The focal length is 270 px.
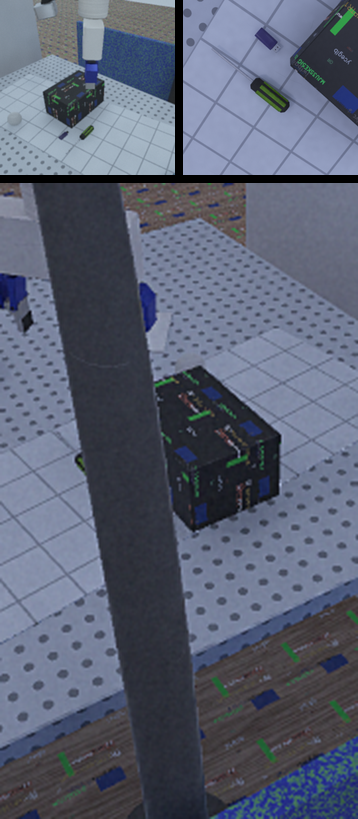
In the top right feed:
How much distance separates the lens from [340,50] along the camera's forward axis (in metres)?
0.22

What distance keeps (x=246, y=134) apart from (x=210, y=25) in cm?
13.4

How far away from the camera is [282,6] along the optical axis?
29.4 centimetres

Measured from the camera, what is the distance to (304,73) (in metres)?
0.22

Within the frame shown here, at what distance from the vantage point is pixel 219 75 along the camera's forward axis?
1.030 feet

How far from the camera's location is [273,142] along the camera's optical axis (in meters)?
0.33

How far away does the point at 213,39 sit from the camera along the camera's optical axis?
1.005ft

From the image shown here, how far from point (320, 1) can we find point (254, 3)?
0.238 feet

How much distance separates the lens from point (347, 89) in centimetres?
22.4

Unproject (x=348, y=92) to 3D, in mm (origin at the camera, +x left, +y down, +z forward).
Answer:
(-67, 5, 225)

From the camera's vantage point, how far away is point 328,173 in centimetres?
32.8

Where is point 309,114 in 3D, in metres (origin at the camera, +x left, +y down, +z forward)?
(-0.047, 0.033, 0.315)

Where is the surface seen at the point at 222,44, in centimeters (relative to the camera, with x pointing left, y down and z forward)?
(5.5, -4.9, 30.7)

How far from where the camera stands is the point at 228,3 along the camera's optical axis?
297 millimetres
